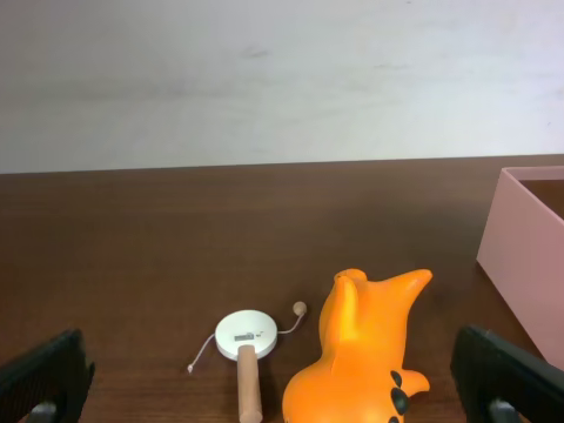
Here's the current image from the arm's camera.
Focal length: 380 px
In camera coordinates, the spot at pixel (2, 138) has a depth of 61.0 cm.
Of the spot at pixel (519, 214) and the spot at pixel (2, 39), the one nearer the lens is the spot at pixel (519, 214).
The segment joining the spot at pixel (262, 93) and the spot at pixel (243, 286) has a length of 32.1 cm.
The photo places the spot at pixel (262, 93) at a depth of 57.3 cm.
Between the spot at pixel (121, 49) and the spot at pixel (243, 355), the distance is 47.5 cm.
